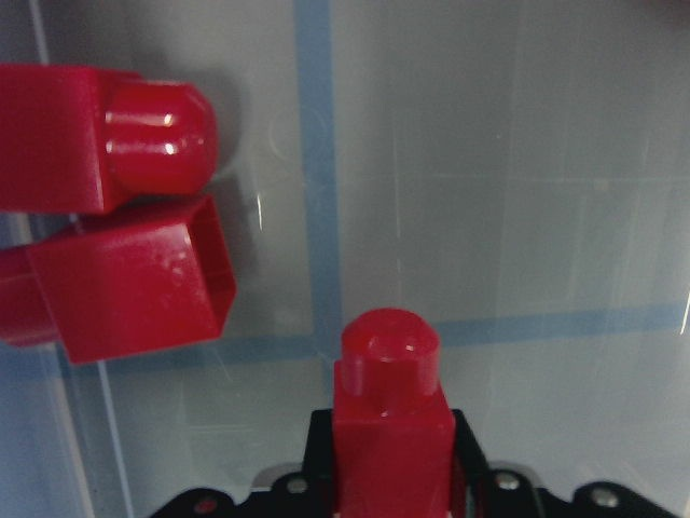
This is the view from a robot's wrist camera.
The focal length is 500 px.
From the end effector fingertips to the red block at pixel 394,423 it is 3.7 cm.
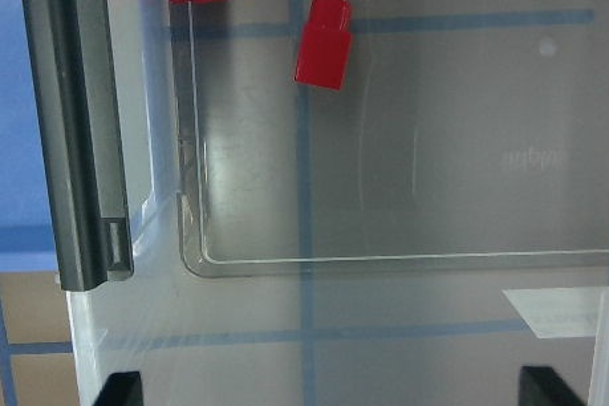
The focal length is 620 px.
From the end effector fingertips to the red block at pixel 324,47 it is 26.1 cm.
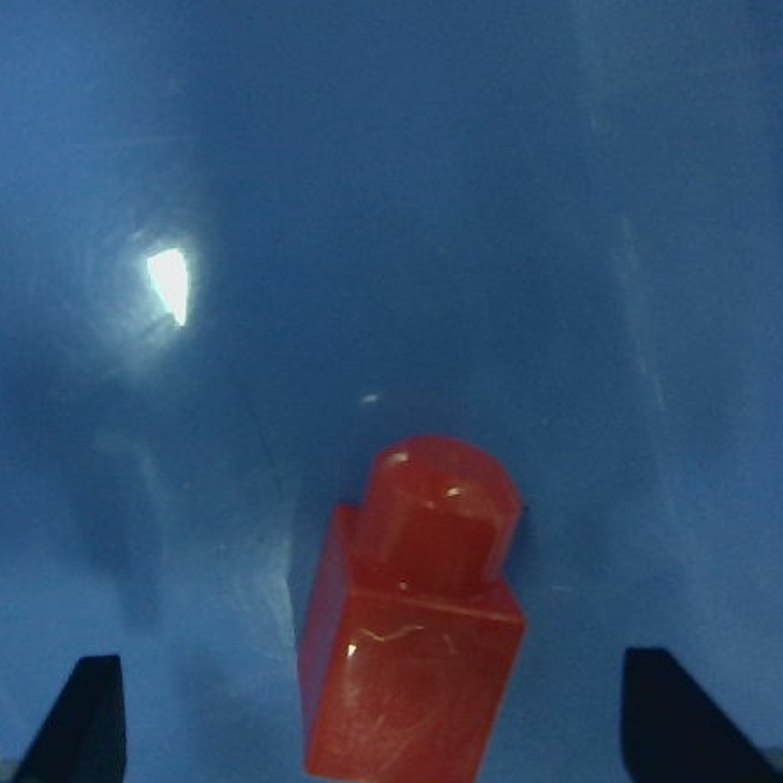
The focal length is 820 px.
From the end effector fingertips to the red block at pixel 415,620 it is 3.1 cm.
